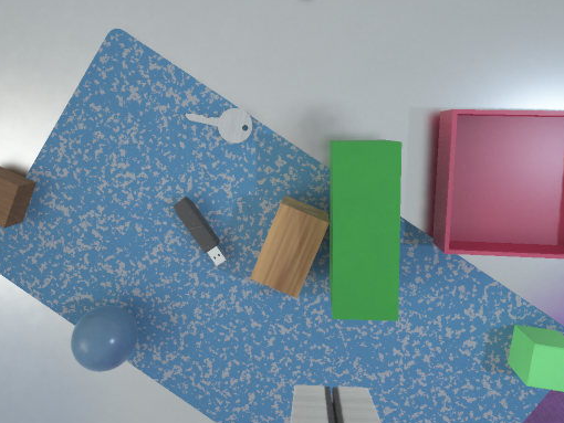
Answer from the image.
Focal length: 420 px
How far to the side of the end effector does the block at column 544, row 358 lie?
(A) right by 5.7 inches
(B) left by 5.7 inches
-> A
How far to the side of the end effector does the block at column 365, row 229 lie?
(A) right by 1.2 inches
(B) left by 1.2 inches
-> A
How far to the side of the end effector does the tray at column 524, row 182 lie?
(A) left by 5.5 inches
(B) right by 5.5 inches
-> B
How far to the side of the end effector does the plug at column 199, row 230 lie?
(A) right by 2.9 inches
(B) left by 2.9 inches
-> B
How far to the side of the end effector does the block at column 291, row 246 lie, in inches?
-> Left by 0.4 inches
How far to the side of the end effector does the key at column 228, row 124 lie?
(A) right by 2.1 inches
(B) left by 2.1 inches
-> B
